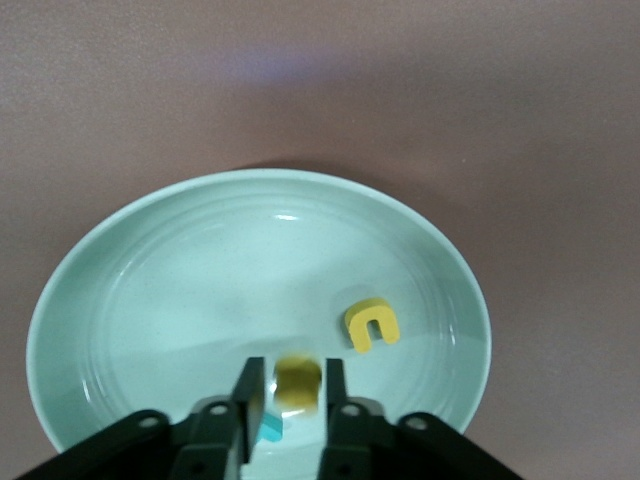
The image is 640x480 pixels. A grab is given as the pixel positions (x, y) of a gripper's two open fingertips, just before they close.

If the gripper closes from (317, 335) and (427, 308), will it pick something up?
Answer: No

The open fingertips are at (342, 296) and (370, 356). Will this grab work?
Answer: Yes

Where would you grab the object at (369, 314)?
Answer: [[352, 277], [390, 361]]

